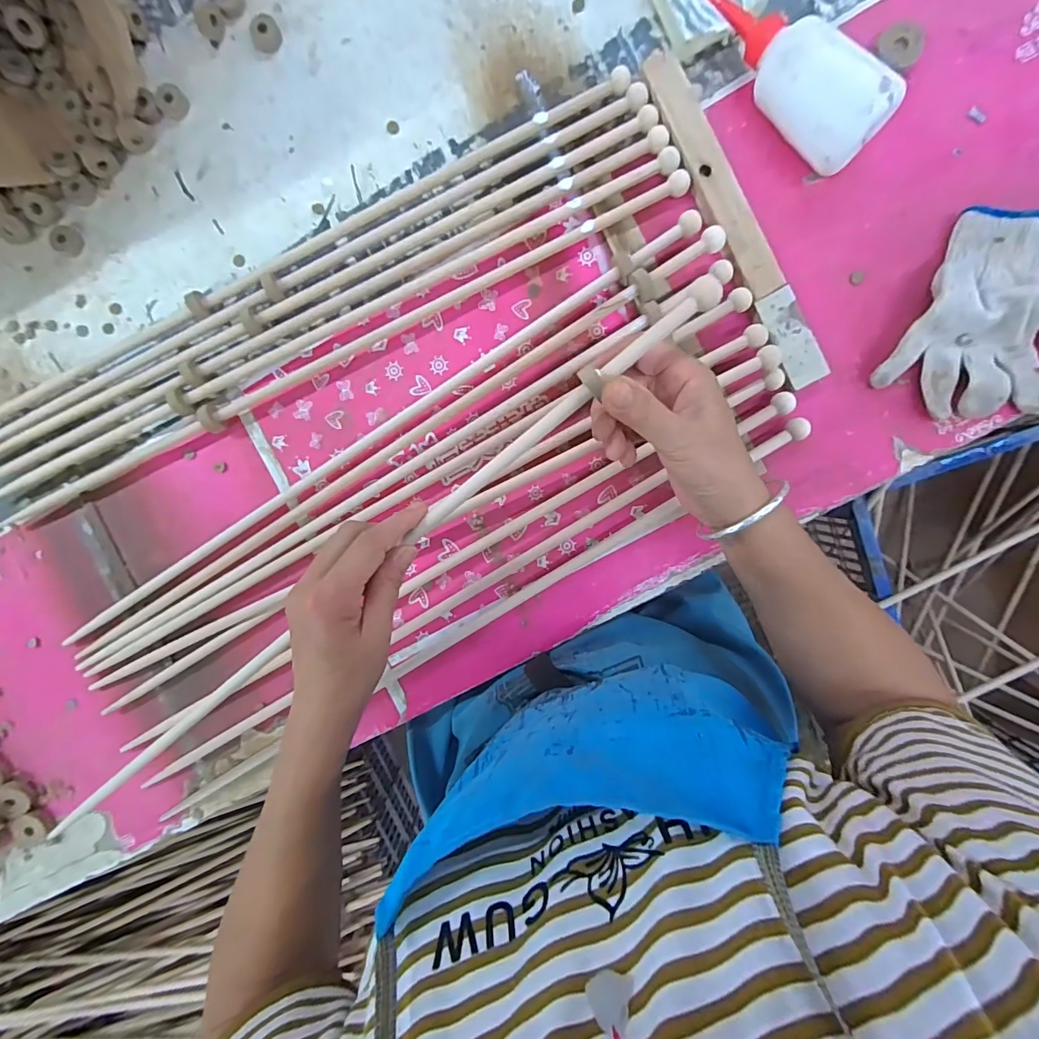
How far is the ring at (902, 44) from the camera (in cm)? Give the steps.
Opposite edges: (915, 24), (887, 64)
Actual size ≈ 4.0 cm
Size in pixels = sqrt((915 - 887)^2 + (64 - 24)^2) = 49 px
Focal length ≈ 460 px
Distance = focal length * actual size / size in pixels = 460 * 4.0 / 49 = 37.6 cm
